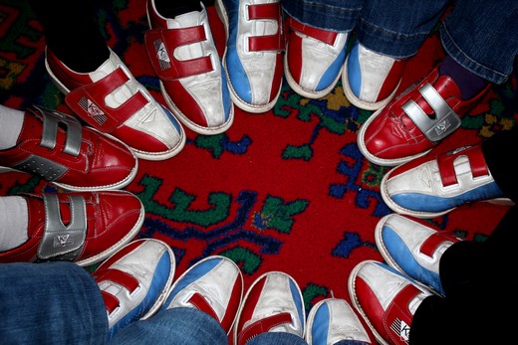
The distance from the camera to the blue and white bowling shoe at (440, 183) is 82.8 cm.
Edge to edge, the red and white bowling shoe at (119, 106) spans 9.8 cm.
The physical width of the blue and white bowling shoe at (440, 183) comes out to 9.5 cm.
